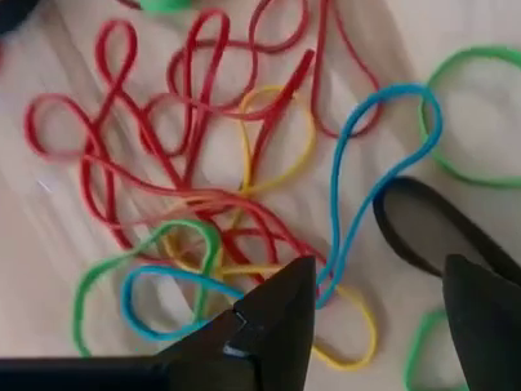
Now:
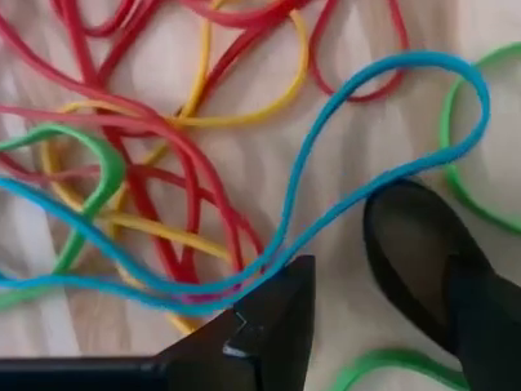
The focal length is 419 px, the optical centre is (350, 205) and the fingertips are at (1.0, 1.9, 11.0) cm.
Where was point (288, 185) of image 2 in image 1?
[329, 210]
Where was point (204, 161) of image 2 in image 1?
[268, 213]
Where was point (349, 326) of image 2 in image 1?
[405, 299]
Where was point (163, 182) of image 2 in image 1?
[245, 236]
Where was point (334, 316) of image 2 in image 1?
[393, 294]
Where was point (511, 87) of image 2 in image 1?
[463, 85]
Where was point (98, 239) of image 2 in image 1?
[217, 285]
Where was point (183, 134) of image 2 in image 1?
[249, 199]
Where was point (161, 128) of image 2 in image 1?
[233, 200]
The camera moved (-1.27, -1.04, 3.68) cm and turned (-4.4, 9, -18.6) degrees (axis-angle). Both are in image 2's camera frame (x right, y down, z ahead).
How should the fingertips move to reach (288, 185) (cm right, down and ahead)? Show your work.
Match in image 1: (329, 210)
Lens distortion: small
Corrected for the turn = (329, 210) rotated by (4.4, -9, 18.6) degrees = (268, 160)
Disparity in y = 160 - 185 = -25 px
Pixels from centre = 160 - 205 = -45 px
Depth = (focal length · move down - pixels from centre · move ahead) / disparity = (419 · (-1.04) - (-45) · 3.68) / (-25) = (-435.76 - (-165.6)) / (-25) = -270.16 / (-25) = 10.8 cm
Right of the camera = (x - centre x) · depth / focal length = (288 - 350) · 10.8 / 419 = -1.6 cm
Down from the camera = (y - centre y) · depth / focal length = (185 - 205) · 10.8 / 419 = -0.5 cm
Offset = (right, down, depth) - fingertips = (-1.6, -0.5, 10.8) - (1.0, 1.9, 11.0) = (-2.6, -2.4, -0.2) cm
Between the fingers? no
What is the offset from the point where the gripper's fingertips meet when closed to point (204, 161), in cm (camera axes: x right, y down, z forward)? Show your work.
Match in image 1: (268, 213)
Lens distortion: small
Corrected for the turn = (268, 213) rotated by (4.4, -9, 18.6) degrees = (205, 142)
Disparity in y = 142 - 161 = -19 px
Pixels from centre = 142 - 205 = -63 px
Depth = (focal length · move down - pixels from centre · move ahead) / disparity = (419 · (-1.04) - (-63) · 3.68) / (-19) = (-435.76 - (-231.84)) / (-19) = -203.92 / (-19) = 10.7 cm
Right of the camera = (x - centre x) · depth / focal length = (204 - 350) · 10.7 / 419 = -3.7 cm
Down from the camera = (y - centre y) · depth / focal length = (161 - 205) · 10.7 / 419 = -1.1 cm
Offset = (right, down, depth) - fingertips = (-3.7, -1.1, 10.7) - (1.0, 1.9, 11.0) = (-4.7, -3.0, -0.3) cm
Between the fingers? no
